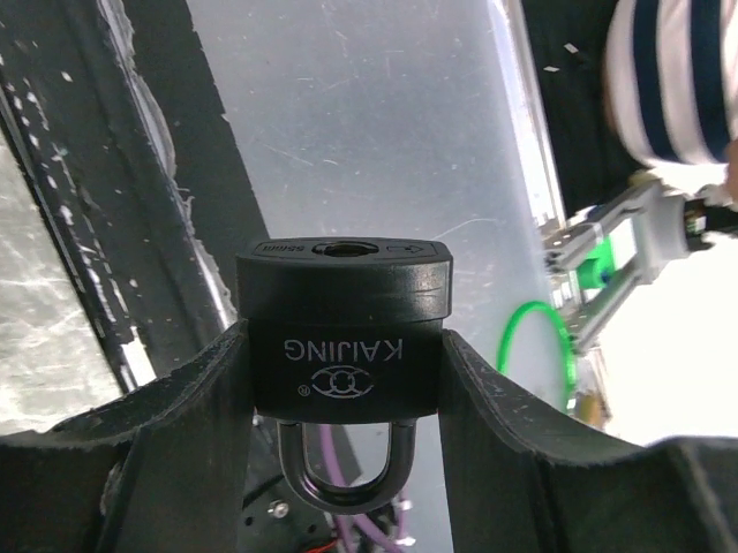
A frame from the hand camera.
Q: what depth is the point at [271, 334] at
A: That's 12.9 centimeters.
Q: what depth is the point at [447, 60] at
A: That's 51.3 centimeters.
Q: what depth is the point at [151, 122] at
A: That's 30.0 centimeters.
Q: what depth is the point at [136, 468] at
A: That's 6.6 centimeters.
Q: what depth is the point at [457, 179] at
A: That's 51.6 centimeters.
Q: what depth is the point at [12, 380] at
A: That's 25.2 centimeters.
